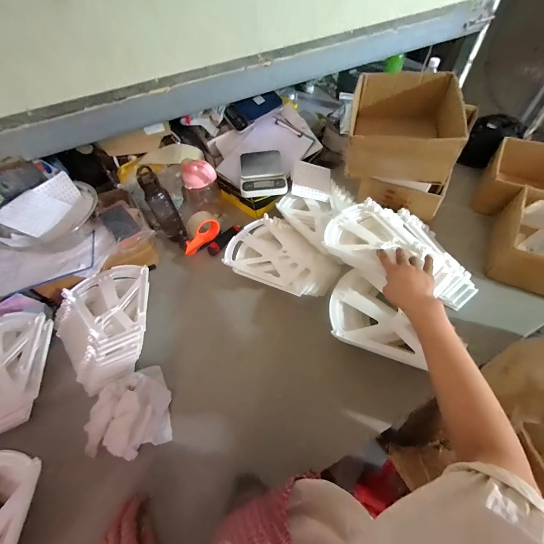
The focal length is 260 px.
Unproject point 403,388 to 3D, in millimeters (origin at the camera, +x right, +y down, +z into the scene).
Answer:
(294, 260, 560)

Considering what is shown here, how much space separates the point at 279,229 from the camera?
2.584 feet

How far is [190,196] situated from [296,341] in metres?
0.61

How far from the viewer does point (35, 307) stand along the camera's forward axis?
0.75 meters

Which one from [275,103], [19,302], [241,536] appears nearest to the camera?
[241,536]

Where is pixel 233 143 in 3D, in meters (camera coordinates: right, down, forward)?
(-0.131, -0.449, 0.927)

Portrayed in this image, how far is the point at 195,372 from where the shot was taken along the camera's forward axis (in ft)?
2.03

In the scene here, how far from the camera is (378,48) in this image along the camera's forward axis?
0.93 metres

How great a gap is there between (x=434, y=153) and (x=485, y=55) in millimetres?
1447

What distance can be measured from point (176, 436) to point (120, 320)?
1.014ft

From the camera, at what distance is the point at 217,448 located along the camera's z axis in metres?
0.54

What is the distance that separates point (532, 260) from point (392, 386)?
0.45m

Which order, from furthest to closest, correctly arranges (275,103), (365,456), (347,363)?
(275,103) → (347,363) → (365,456)

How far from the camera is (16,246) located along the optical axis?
26.36 inches

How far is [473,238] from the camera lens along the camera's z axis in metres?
0.77

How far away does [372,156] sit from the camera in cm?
66.0

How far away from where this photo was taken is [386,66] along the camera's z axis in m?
1.23

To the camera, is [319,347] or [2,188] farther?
[2,188]

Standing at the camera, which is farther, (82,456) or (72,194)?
(72,194)

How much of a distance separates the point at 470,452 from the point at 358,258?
38.0 cm

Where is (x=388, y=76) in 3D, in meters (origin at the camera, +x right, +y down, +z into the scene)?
(0.330, -0.548, 0.737)

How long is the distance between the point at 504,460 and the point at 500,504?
0.363 feet
